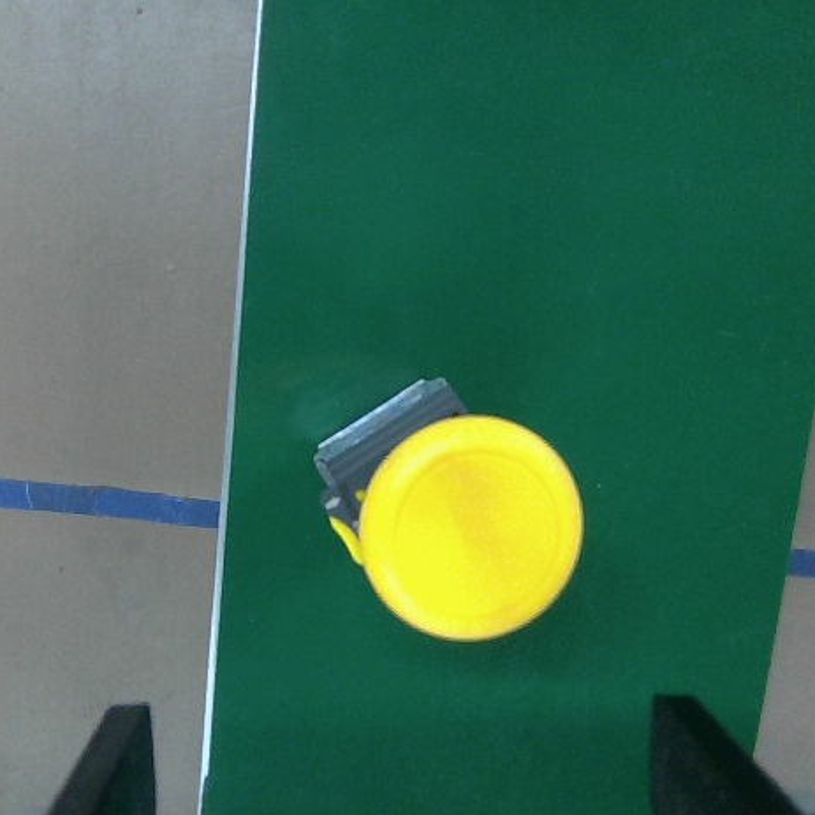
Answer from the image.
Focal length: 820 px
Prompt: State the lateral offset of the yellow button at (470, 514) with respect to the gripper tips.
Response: Right 14 mm.

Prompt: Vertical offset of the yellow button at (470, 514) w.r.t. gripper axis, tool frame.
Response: Up 40 mm.

